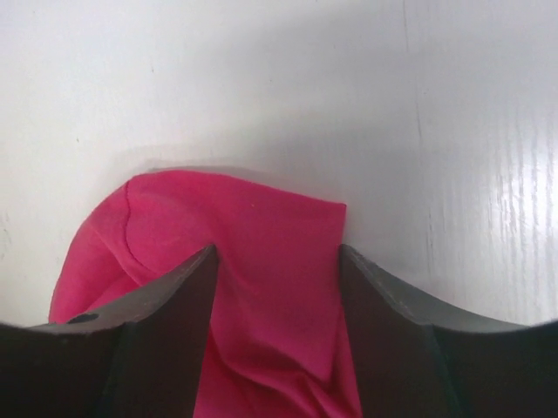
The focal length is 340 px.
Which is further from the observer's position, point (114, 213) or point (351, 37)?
point (114, 213)

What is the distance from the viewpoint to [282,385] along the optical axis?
0.141 meters

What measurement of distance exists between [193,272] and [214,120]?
3.42 inches

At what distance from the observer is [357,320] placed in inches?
4.48

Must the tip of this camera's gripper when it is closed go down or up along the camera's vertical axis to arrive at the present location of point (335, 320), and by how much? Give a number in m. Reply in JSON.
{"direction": "down", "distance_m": 0.028}

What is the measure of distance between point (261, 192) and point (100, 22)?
0.455ft

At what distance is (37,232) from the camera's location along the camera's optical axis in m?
0.255

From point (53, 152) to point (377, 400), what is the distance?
0.242 metres

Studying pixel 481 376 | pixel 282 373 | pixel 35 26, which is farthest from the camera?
pixel 35 26

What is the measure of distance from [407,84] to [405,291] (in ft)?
0.264

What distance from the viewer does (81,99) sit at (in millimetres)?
206

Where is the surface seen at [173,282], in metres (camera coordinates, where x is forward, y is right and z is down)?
(0.101, -0.032, 0.020)

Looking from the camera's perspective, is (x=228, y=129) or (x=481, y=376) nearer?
(x=481, y=376)

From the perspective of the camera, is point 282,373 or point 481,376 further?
point 282,373

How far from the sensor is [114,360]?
5.8cm

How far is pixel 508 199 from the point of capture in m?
0.122

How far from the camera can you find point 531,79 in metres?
0.113

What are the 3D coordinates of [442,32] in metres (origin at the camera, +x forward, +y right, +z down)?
(0.120, 0.058, -0.065)

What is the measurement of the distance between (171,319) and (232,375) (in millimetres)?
74

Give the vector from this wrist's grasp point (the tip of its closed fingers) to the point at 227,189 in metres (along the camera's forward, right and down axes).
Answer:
(0.004, -0.022, -0.028)

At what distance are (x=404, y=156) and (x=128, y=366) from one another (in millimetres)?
117

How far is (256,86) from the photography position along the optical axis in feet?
0.508

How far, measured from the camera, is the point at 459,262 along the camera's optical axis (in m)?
0.134

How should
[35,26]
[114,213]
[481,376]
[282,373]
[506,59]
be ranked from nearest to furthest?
[481,376], [506,59], [282,373], [114,213], [35,26]

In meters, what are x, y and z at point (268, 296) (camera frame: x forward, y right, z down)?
(0.146, -0.005, 0.036)

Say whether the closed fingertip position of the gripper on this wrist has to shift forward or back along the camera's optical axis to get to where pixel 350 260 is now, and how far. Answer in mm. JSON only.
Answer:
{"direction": "back", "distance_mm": 24}

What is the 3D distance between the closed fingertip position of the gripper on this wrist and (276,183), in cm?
3.4
